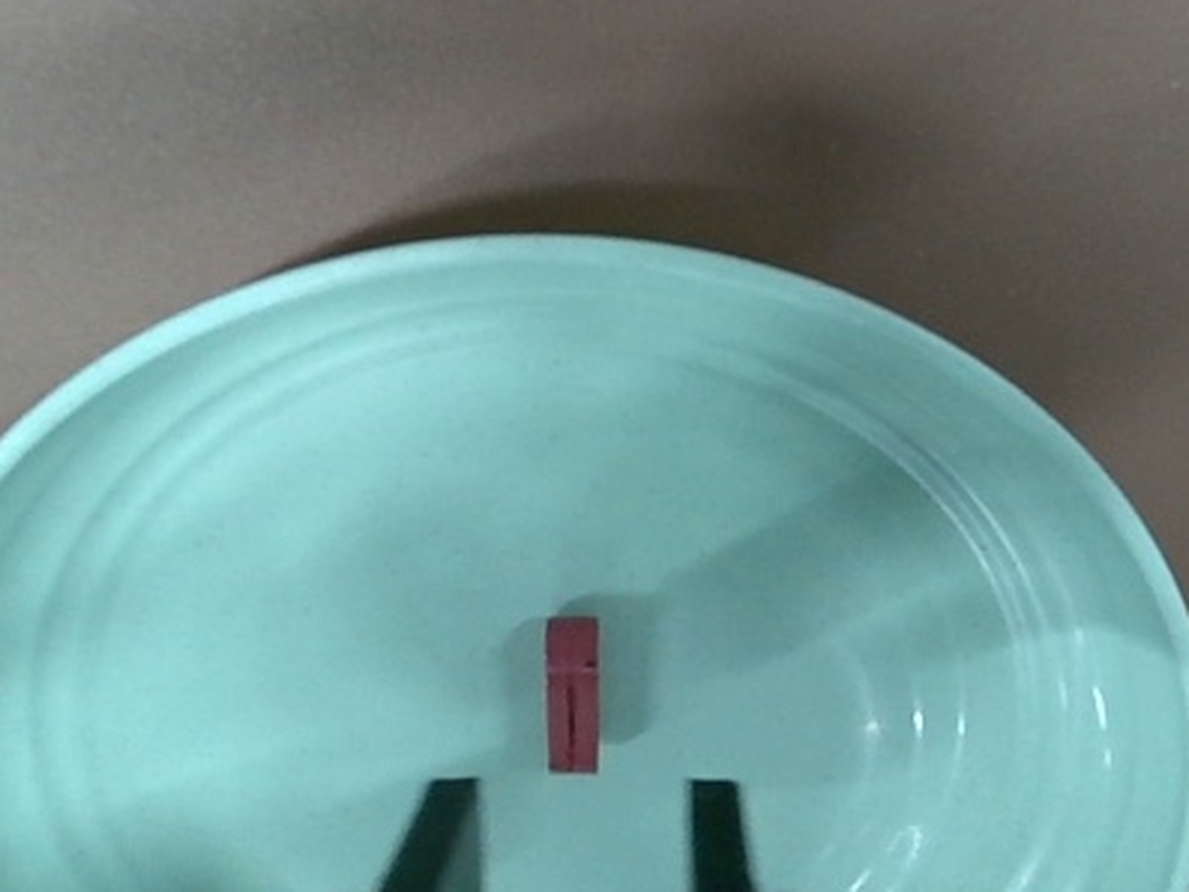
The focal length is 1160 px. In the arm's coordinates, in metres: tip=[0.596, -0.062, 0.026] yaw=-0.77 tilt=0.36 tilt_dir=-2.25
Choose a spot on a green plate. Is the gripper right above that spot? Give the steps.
Green plate: pixel (133, 573)
Spot straight below the gripper: (582, 747)
Offset right in the image ≈ -0.065 m
Offset up in the image ≈ 0.033 m
Image right, in the arm's axes = (cos(yaw), sin(yaw)) = (cos(-0.77), sin(-0.77)) = (0.718, -0.696)
Image up, in the arm's axes = (-sin(yaw), cos(yaw)) = (0.696, 0.718)
Move = offset right × image right + offset up × image up = -0.065 × (0.718, -0.696) + 0.033 × (0.696, 0.718) = (-0.024, 0.069) m
New position = tip + move = (0.596, -0.062) + (-0.024, 0.069) = (0.572, 0.007) m
Length of the move = √((-0.024)² + 0.069²) = 0.073 m
Lined up (within 0.02 m)? 0.073 ≥ 0.02, so no
